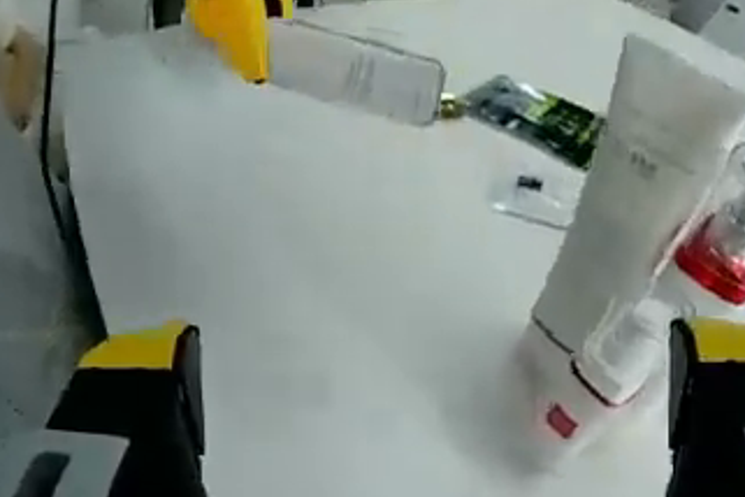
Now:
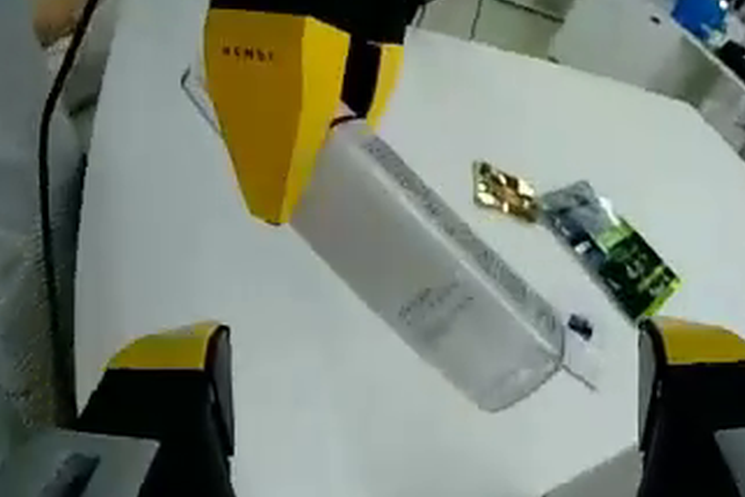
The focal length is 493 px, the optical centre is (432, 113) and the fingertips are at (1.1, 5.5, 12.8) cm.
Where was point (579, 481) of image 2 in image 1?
[551, 282]
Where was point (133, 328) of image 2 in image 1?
[134, 315]
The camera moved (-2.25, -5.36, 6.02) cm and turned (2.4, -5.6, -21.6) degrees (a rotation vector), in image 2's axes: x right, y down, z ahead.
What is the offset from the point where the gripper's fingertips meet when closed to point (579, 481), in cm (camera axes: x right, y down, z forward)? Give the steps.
Same point in image 1: (551, 282)
Lens distortion: too large to triangulate
Depth ≈ 17.6 cm
Right of the camera ≈ 6.9 cm
Down from the camera ≈ 17.4 cm
From the fingertips = (right, down, depth) - fingertips = (6.9, 17.4, 17.6) - (1.1, 5.5, 12.8) = (5.8, 11.9, 4.8) cm
Is that point where the fingertips would close? no
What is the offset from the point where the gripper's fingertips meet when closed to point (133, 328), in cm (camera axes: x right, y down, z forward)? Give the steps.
Same point in image 1: (134, 315)
Lens distortion: too large to triangulate
Depth ≈ 19.6 cm
Right of the camera ≈ -15.0 cm
Down from the camera ≈ 10.8 cm
From the fingertips = (right, down, depth) - fingertips = (-15.0, 10.8, 19.6) - (1.1, 5.5, 12.8) = (-16.1, 5.3, 6.8) cm
Is that point where the fingertips would close? no
